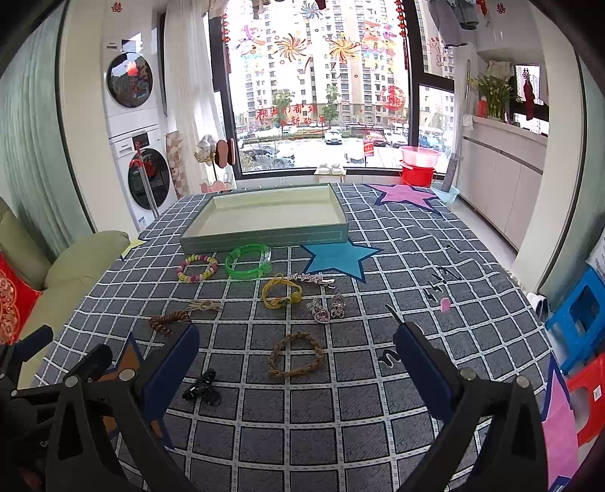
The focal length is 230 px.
Of the two, the surface at (313, 397) and the surface at (304, 217), which is closest to the camera?
surface at (313, 397)
how far away is the surface at (120, 172) from the camera in this shot
Measure in m. Digits only.
1.148
the surface at (109, 303) or the surface at (405, 390) nearer to camera
surface at (405, 390)
What's the camera depth reading for the surface at (158, 293)? Measure in m. Digits only.
0.305
Between the surface at (490, 213) and the surface at (313, 397), how far is it? Measure in m. Digits only.
1.982
what depth is the surface at (490, 213) at
Measure in m. Digits only.
1.344
